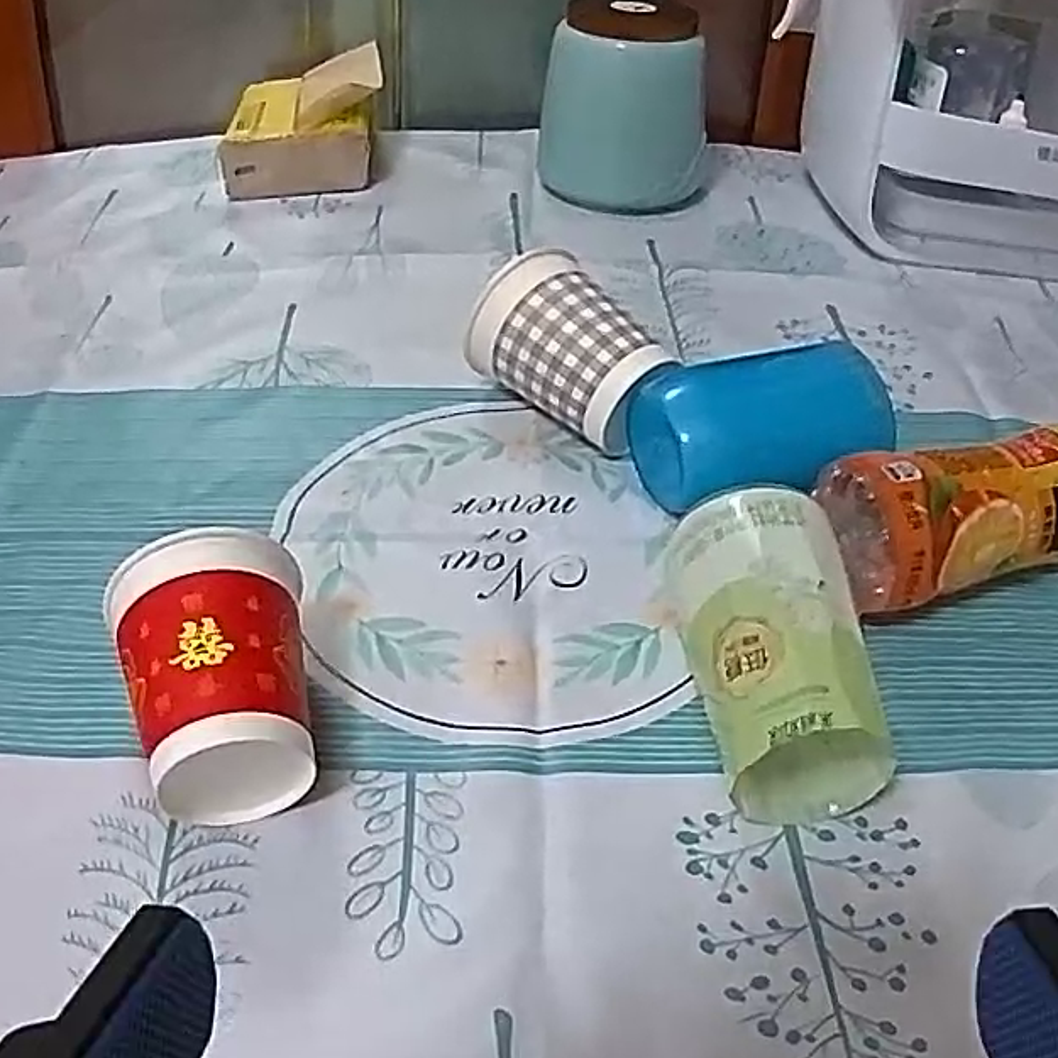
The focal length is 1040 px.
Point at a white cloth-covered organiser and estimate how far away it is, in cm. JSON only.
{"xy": [1014, 70], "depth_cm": 55.3}
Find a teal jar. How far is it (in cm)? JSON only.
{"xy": [625, 104], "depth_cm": 59.7}
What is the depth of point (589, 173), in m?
0.64
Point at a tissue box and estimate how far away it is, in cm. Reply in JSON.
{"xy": [303, 137], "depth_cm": 62.3}
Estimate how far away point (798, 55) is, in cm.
72.0
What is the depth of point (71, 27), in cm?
67.0
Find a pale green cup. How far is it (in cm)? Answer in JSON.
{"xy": [781, 662], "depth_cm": 32.1}
